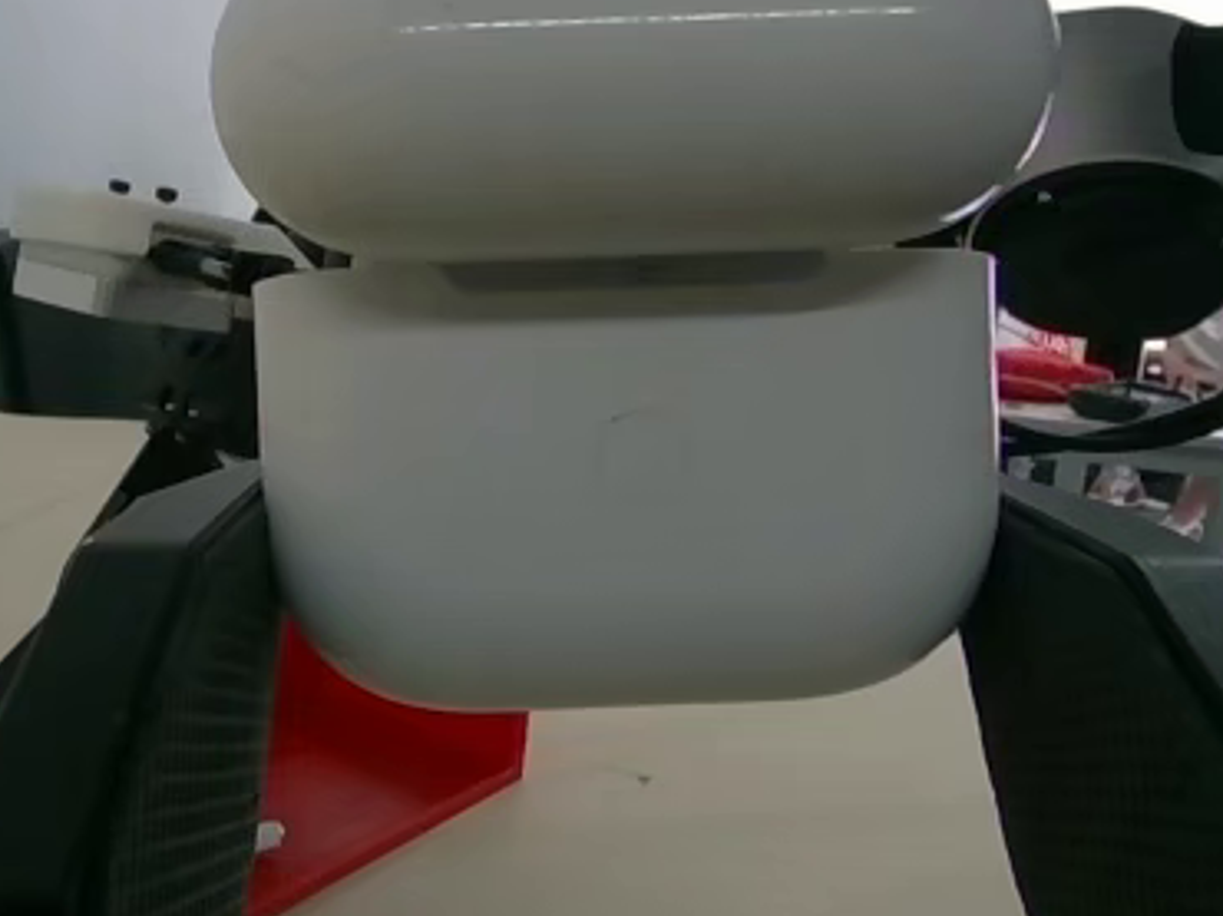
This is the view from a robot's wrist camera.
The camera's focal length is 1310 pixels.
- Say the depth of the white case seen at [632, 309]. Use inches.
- 3.4in
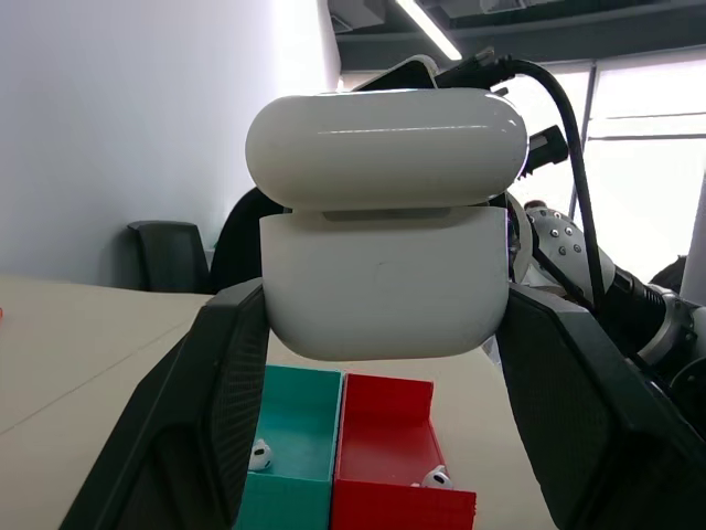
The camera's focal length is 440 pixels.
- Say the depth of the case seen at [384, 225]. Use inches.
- 3.4in
